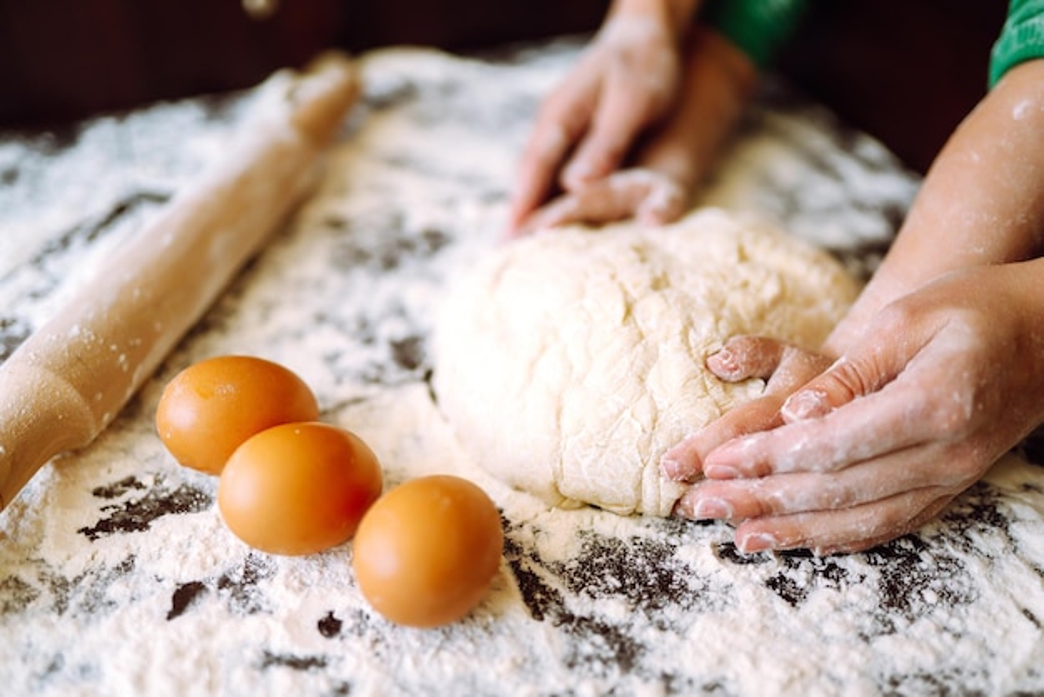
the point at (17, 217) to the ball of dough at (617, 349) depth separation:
12.8 cm.
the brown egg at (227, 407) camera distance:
47.1 cm.
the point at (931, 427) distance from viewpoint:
42.5 cm.
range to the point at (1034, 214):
48.4 cm.
